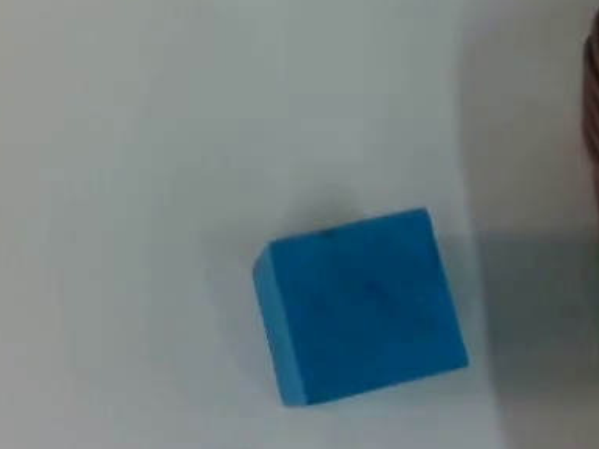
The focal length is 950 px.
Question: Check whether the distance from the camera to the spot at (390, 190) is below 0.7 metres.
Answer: Yep.

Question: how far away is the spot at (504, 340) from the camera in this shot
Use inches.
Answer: 13 inches.

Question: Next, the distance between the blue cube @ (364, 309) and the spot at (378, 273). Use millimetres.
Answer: 11 millimetres.

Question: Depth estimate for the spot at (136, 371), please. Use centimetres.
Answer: 30 centimetres.

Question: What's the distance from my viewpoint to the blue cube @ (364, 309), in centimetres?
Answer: 27 centimetres.

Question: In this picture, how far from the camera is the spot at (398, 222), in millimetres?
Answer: 279 millimetres.

